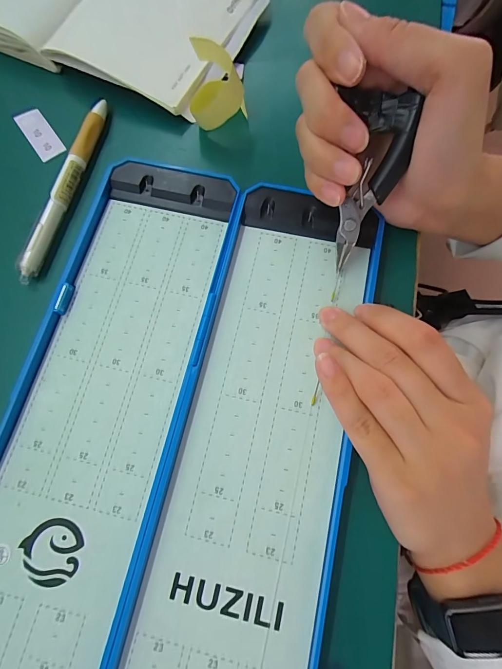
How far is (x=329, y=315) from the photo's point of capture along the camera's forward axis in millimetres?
182

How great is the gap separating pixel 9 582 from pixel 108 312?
5.47 inches

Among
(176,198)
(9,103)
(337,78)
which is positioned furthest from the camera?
(9,103)

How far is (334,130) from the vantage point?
15.4 cm

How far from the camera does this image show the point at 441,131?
14.5 centimetres

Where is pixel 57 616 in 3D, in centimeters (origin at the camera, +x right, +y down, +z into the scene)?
(-8.9, 13.0, 15.2)

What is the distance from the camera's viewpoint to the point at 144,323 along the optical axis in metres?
0.192

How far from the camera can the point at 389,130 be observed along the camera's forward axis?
0.162 meters

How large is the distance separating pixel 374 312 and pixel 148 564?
16.5 centimetres

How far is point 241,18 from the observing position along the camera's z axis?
0.250m

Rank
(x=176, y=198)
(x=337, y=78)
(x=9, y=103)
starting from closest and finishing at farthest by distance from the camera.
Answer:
(x=337, y=78), (x=176, y=198), (x=9, y=103)

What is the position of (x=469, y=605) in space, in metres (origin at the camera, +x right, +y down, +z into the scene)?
(0.108, 0.134, 0.163)

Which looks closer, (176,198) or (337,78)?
(337,78)

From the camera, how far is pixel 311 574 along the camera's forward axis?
154 millimetres

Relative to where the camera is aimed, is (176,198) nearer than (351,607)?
No

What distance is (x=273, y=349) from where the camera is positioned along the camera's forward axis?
186 mm

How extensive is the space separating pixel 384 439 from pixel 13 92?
0.372 metres

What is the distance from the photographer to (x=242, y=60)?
0.250 metres

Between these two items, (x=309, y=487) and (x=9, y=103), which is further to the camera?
(x=9, y=103)

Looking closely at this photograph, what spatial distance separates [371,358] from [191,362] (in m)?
0.092

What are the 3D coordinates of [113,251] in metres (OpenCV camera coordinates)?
(-0.085, -0.051, 0.205)

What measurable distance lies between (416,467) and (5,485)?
0.653ft

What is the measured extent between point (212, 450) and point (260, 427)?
0.027m
